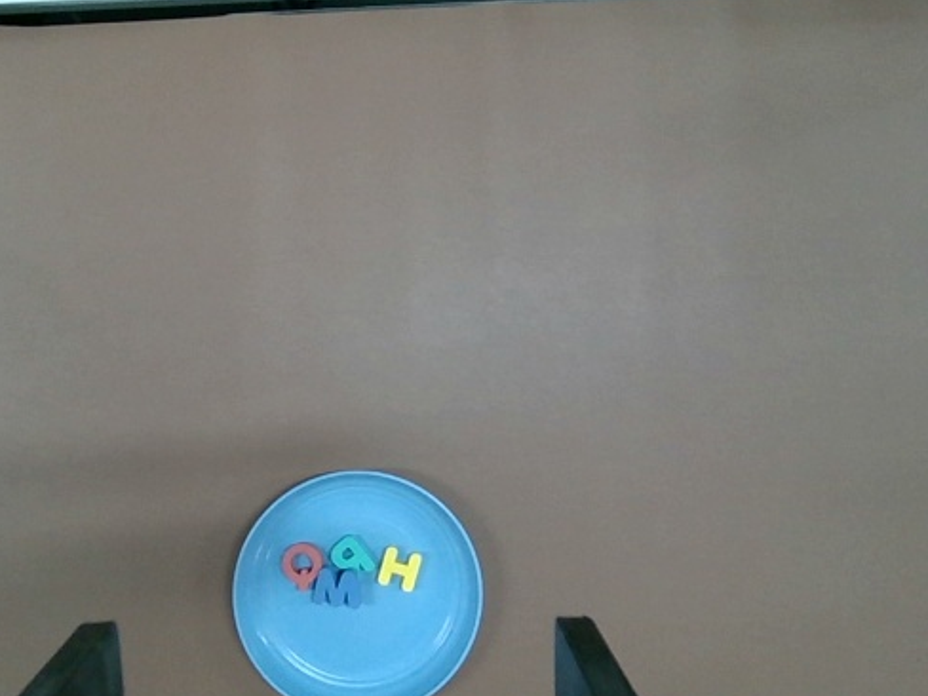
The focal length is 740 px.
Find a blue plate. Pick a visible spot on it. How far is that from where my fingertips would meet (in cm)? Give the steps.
Where the fingertips would meet: at (339, 628), depth ≈ 16.4 cm
Blue plate: at (369, 660), depth ≈ 59.8 cm
Ahead = object depth - fingertip depth = 59.8 - 16.4 = 43.4 cm
Right of the fingertips ≈ -0.4 cm
Down from the fingertips ≈ 18.5 cm
Straight-line distance = √(ahead² + right² + down²) = √(43.4² + (-0.4)² + 18.5²) = 47.2 cm
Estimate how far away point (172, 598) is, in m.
0.604
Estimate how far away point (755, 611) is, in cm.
60.6
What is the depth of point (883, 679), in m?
0.606
